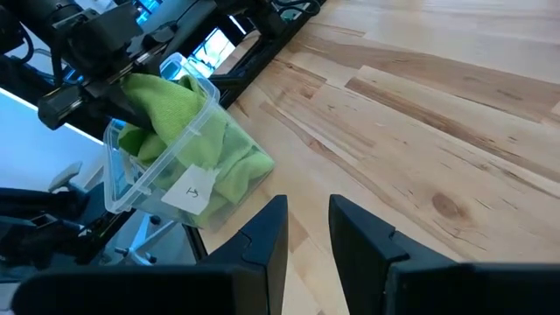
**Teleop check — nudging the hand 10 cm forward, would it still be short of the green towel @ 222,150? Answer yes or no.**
yes

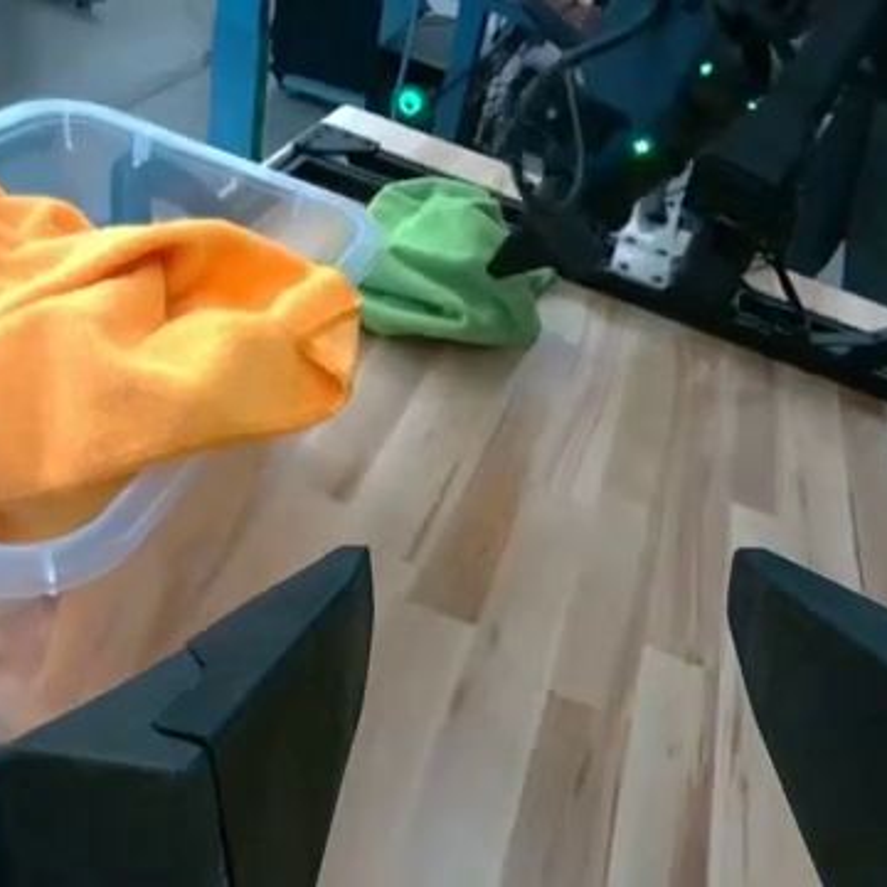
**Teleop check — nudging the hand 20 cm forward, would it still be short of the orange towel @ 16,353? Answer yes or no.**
no

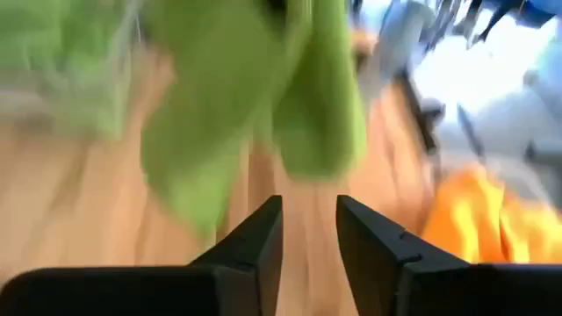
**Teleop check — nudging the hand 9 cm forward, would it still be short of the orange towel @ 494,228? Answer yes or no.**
yes

